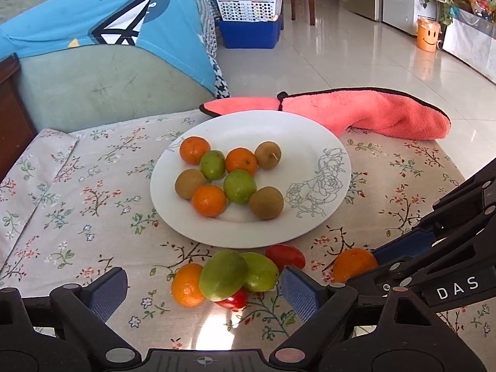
1. In a left-right mirrored copy of this photo, which side shows the floral cloth near (x=73, y=212), right or left?
right
2. In a selfie-style mirrored version of this photo, is the floral cloth near (x=73, y=212) on the right side?
yes
